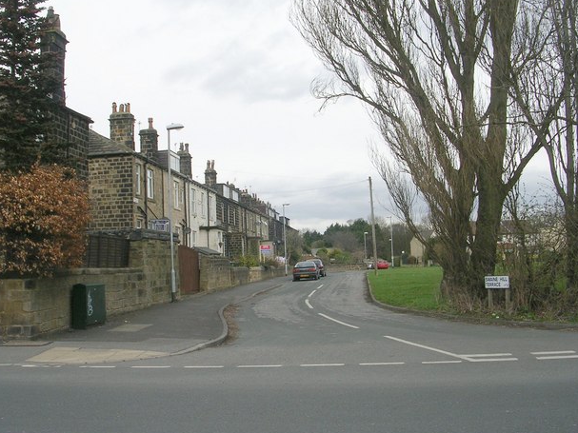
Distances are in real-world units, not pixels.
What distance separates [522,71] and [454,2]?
3.03 meters

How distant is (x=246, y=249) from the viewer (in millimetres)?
53860

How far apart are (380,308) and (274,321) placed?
5.04 m

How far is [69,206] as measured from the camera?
39.6 ft

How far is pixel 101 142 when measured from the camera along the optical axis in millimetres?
29313

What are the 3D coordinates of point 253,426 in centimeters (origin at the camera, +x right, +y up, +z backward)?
(-36, -215, -553)

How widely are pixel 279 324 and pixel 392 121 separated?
7599 mm

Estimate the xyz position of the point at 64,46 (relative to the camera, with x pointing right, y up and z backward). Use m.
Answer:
(-7.76, 5.89, -18.72)

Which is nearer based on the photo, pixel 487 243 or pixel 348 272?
pixel 487 243

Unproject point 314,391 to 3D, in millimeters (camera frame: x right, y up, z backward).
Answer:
(337, -2300, -7118)

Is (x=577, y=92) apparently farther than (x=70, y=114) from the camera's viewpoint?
No

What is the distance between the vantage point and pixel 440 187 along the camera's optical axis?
16.7 metres

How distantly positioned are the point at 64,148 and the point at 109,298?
17.0 ft

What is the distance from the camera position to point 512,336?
12.1 metres

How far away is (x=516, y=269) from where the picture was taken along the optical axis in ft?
50.8

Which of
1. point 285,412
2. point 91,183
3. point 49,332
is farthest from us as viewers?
point 91,183

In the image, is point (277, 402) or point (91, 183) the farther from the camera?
point (91, 183)

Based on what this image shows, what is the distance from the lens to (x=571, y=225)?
48.5 feet

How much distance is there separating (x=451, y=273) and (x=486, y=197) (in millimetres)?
2631

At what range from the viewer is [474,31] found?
16.4 m

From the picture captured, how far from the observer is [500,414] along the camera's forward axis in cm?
580

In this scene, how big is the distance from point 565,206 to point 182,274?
15.7 metres

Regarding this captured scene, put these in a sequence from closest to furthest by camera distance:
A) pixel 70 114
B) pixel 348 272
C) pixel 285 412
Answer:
pixel 285 412 < pixel 70 114 < pixel 348 272
